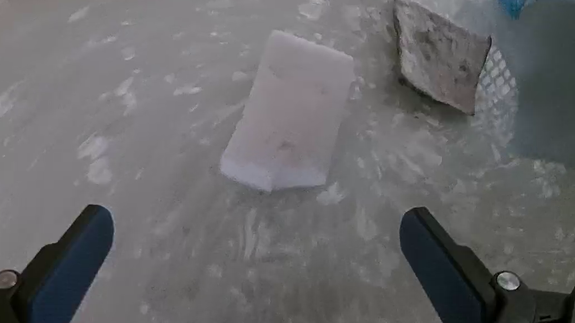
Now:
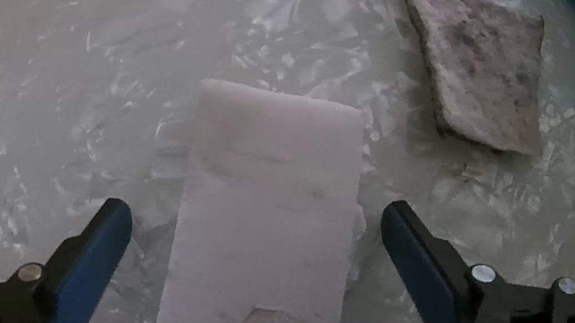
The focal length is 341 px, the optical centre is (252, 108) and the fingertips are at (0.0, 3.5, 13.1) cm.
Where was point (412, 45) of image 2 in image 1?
[392, 39]
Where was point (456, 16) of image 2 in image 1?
[424, 27]
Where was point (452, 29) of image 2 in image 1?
[419, 33]
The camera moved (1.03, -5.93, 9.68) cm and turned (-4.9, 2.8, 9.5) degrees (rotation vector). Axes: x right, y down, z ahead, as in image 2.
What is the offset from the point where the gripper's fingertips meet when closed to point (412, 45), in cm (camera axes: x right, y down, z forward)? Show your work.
Match in image 1: (392, 39)
Lens distortion: too large to triangulate
Depth by eye ≈ 14.0 cm
Right of the camera ≈ 7.2 cm
Down from the camera ≈ -2.8 cm
From the fingertips = (right, down, depth) - fingertips = (7.2, -2.8, 14.0) - (0.0, 3.5, 13.1) = (7.2, -6.3, 0.9) cm
Between the fingers? no
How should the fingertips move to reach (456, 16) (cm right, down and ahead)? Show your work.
Match in image 1: (424, 27)
Lens distortion: significant, but it mostly cancels in the depth
With the camera's turn undone = (424, 27) rotated by (4.9, -2.8, -9.5) degrees = (390, -29)
Disparity in x = 390 - 456 = -66 px
Pixels from centre = 390 - 252 = 138 px
Depth = (focal length · move right - pixels from centre · move ahead) / disparity = (341 · 1.03 - 138 · 9.68) / (-66) = (351.23 - 1335.84) / (-66) = -984.61 / (-66) = 14.9 cm
Right of the camera ≈ 10.5 cm
Down from the camera ≈ -4.8 cm
From the fingertips = (right, down, depth) - fingertips = (10.5, -4.8, 14.9) - (0.0, 3.5, 13.1) = (10.5, -8.3, 1.8) cm
Between the fingers? no
